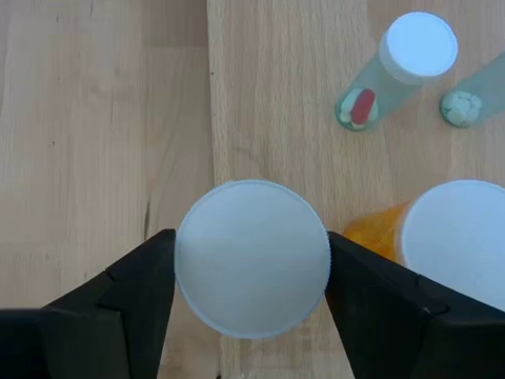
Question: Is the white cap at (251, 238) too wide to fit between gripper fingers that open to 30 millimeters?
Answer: yes

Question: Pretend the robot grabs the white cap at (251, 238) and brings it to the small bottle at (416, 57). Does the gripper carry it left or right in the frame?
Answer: right

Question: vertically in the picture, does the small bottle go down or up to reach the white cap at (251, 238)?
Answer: down

